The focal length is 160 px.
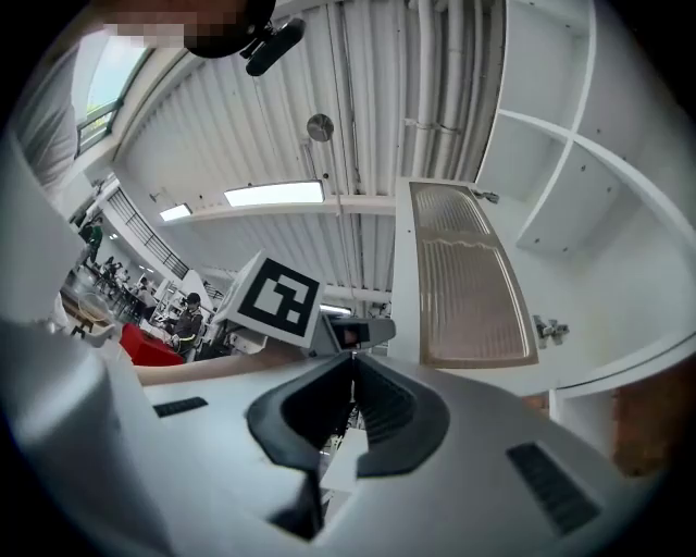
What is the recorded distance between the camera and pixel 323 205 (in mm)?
1619

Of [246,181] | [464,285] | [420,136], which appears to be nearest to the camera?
[464,285]

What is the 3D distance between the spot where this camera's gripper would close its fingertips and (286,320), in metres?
0.046

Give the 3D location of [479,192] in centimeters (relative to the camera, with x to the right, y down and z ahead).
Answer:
(42.2, -27.9, 43.6)

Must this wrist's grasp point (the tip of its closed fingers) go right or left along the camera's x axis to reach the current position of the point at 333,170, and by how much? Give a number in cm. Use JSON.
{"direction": "left", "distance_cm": 16.8}

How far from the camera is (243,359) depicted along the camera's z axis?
118mm

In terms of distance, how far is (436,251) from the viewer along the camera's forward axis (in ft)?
1.031

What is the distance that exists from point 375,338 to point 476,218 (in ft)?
1.380

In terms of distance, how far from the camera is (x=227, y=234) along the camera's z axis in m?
2.595

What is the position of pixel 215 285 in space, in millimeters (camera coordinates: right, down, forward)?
(-4200, 310, 4209)

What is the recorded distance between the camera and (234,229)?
245.1 cm

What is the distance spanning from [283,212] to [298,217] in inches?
10.63

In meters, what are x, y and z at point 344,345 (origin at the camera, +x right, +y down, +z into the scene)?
(-0.008, 0.070, 0.158)

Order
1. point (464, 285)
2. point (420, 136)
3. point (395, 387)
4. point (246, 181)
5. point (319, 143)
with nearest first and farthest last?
point (395, 387), point (464, 285), point (420, 136), point (319, 143), point (246, 181)

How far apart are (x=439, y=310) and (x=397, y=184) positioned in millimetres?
449

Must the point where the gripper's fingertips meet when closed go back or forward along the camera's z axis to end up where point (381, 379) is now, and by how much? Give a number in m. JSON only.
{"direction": "back", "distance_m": 0.030}

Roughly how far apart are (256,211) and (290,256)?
1.069 m

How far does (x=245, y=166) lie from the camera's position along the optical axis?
1525mm

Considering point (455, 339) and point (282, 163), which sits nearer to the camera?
point (455, 339)

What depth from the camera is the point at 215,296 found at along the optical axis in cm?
419.4

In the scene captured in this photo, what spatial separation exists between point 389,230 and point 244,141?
194.8cm

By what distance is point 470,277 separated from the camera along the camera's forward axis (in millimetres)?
268

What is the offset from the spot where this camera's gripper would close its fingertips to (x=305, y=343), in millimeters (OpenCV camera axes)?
(-28, -4, 6)

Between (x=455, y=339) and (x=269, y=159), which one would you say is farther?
(x=269, y=159)

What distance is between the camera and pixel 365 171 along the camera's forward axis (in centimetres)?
143.8

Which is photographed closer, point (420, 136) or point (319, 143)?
point (420, 136)
